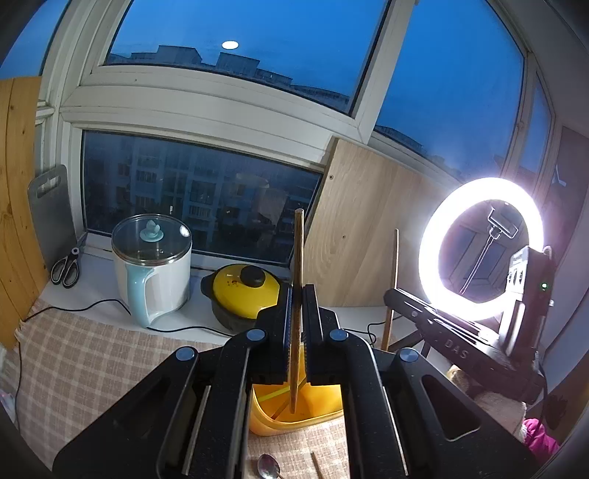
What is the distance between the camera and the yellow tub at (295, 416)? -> 29.2 cm
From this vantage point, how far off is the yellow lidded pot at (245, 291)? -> 41.0 cm
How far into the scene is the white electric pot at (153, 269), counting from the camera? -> 31.5 cm
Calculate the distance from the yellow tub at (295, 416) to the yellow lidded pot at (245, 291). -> 25.2 cm
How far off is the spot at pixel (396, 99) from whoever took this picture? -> 47.6 cm
